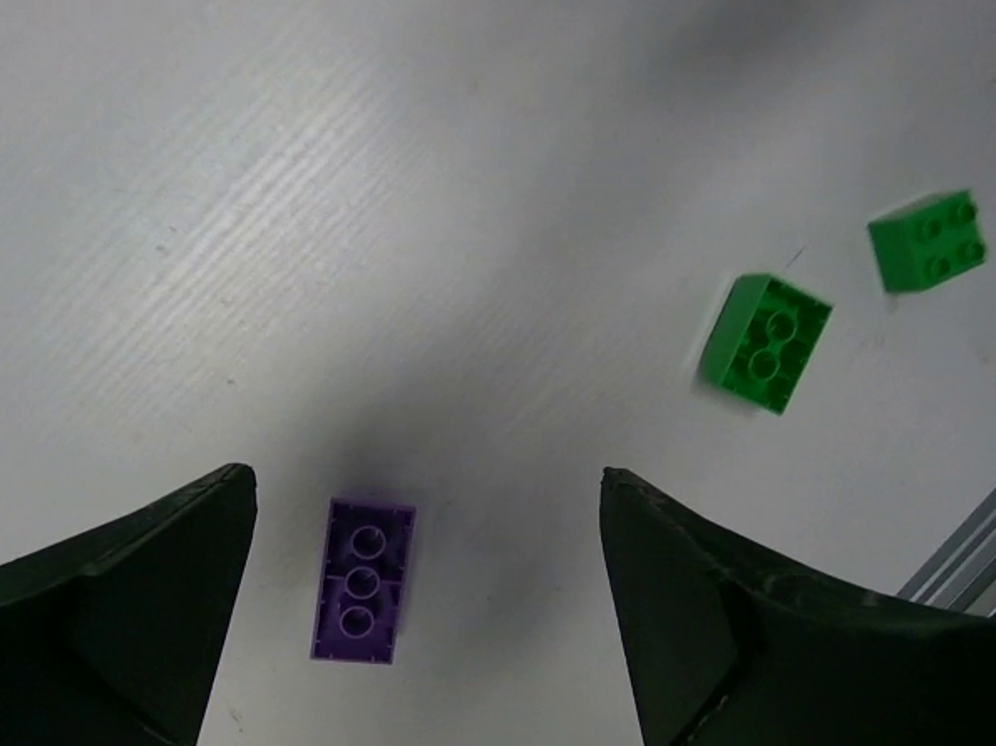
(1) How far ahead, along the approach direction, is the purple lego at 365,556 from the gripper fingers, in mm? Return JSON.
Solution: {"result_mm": 30}
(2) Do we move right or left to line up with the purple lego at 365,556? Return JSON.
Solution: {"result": "left"}
